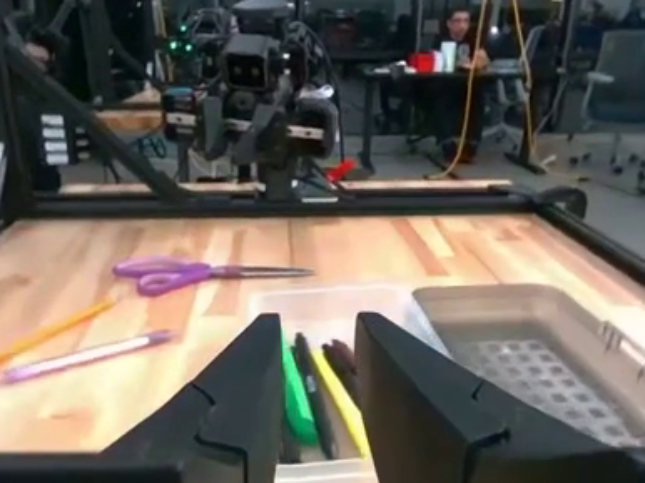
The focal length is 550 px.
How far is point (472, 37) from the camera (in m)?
4.023
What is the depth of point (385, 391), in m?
0.087
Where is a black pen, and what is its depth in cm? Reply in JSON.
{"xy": [301, 350], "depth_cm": 42.0}
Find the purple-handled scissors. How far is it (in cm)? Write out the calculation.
Pixel: (164, 274)
Edges: (119, 276), (299, 276)
Span in pixels = 299 - 119 = 180 px
Actual span ≈ 19.8 cm
Distance = focal length · actual span / span in pixels = 550 · 19.8 / 180 = 60.5 cm
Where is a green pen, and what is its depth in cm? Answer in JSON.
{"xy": [298, 401], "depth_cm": 35.8}
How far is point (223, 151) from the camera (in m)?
0.582
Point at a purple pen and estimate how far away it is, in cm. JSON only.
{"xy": [159, 336], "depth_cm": 47.1}
